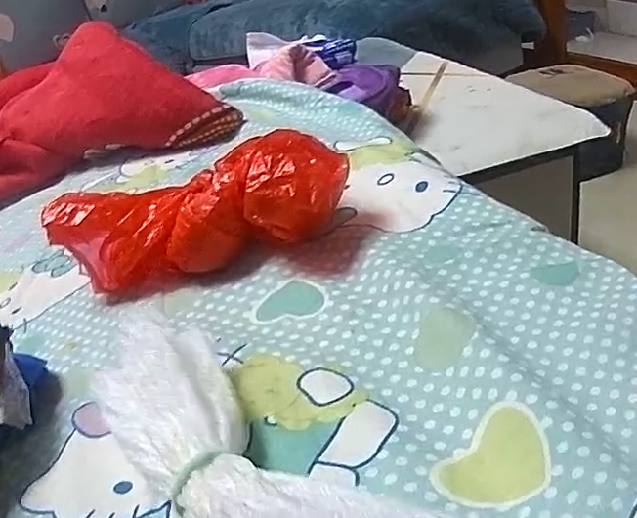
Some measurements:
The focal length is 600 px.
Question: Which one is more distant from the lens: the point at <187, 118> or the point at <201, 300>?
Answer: The point at <187, 118>

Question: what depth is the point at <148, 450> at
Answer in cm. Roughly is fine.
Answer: 16 cm

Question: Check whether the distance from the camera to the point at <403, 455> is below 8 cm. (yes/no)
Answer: No

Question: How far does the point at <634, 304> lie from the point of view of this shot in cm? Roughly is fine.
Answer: 20 cm

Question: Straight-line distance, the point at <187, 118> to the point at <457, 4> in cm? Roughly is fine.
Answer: 158 cm

